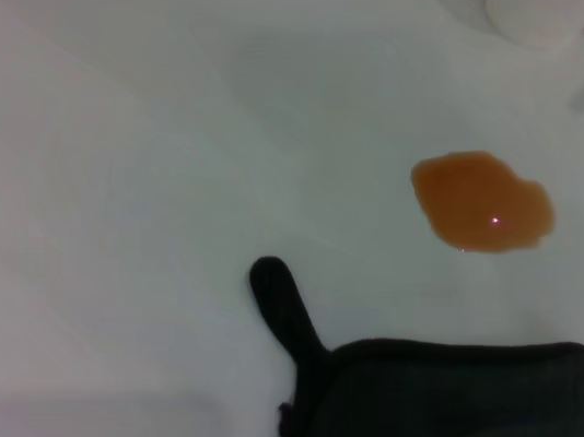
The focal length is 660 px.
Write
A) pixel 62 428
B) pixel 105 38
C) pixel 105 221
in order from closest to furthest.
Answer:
pixel 62 428 < pixel 105 221 < pixel 105 38

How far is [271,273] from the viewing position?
25.9cm

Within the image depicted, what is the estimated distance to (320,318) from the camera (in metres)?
0.26

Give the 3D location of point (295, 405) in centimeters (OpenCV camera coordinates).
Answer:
(0.1, 6.8, 24.0)

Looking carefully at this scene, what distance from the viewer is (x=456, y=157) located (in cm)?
30.1

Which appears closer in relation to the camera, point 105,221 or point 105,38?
point 105,221

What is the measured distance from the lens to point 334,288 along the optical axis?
265 mm

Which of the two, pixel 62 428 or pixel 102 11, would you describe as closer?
pixel 62 428

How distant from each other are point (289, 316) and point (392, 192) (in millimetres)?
74

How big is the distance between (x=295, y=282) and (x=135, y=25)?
14.2 cm

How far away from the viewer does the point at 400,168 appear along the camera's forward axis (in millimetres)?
294

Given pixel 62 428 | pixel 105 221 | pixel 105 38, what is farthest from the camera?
pixel 105 38

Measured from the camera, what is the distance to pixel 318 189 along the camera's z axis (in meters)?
0.28

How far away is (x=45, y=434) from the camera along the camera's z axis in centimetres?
22.7

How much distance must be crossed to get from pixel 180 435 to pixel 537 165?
0.20 metres

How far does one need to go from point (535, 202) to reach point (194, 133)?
0.502ft

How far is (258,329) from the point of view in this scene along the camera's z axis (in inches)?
9.96

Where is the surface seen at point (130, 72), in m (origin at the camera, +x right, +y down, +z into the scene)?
(-0.071, -0.064, 0.295)

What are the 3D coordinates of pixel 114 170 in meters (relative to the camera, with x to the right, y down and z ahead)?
(-0.072, -0.019, 0.273)

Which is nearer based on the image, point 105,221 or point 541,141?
point 105,221

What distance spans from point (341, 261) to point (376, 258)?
0.049 feet

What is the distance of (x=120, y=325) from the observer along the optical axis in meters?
0.25

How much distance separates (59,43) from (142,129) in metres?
0.06
